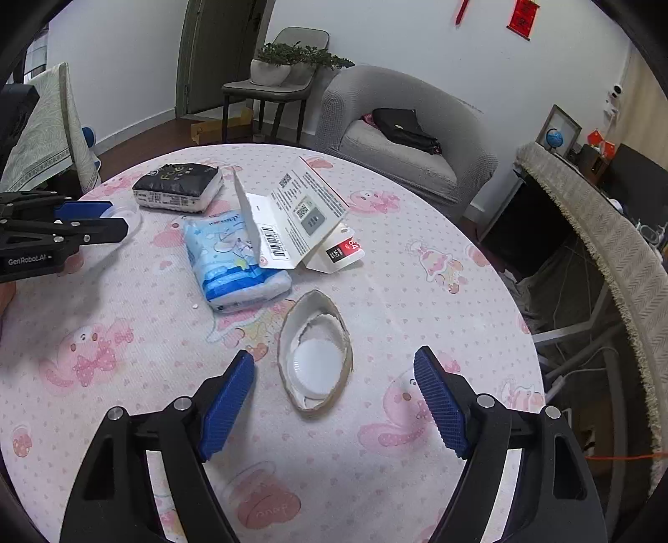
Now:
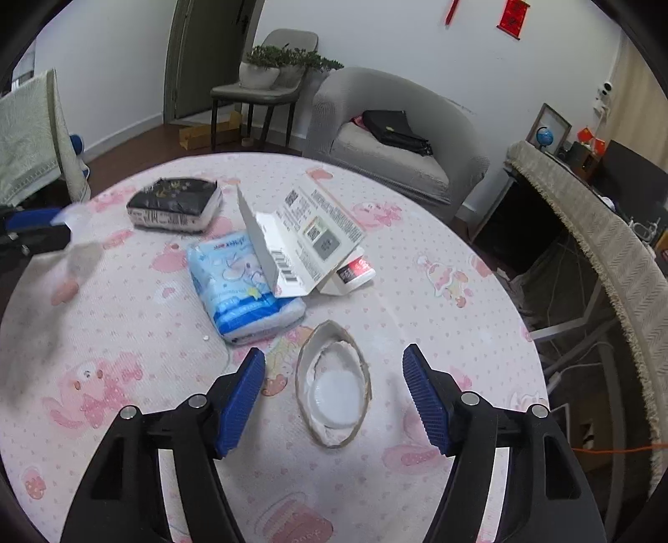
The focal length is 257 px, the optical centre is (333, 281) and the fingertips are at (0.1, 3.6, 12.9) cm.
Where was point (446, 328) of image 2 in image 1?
[436, 312]
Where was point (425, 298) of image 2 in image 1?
[416, 282]
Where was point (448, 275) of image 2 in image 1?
[442, 262]
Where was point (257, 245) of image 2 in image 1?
[248, 222]
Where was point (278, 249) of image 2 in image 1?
[269, 227]
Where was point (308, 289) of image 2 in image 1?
[294, 263]
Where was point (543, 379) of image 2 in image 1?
[540, 374]
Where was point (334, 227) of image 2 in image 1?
[321, 205]
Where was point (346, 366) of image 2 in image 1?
[329, 337]
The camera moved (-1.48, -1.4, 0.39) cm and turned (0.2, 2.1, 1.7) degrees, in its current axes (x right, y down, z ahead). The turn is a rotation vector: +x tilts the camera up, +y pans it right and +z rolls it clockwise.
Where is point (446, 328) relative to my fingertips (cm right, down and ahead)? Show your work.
Same point in image 1: (436, 312)
Lens distortion: too large to triangulate
Depth: about 17.9 cm
Right of the camera: about 8.6 cm
Down from the camera: about 3.6 cm
From the fingertips = (right, down, depth) - fingertips = (8.6, 3.6, 17.9) - (0.1, 3.6, 12.9) = (8.5, 0.0, 5.0) cm
Is that point where the fingertips would close? no
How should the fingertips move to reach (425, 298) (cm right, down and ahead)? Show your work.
Same point in image 1: (416, 282)
Lens distortion: too large to triangulate
Depth: about 19.4 cm
Right of the camera: about 7.3 cm
Down from the camera: about 1.3 cm
From the fingertips = (right, down, depth) - fingertips = (7.3, 1.3, 19.4) - (0.1, 3.6, 12.9) = (7.2, -2.3, 6.5) cm
Is that point where the fingertips would close? no
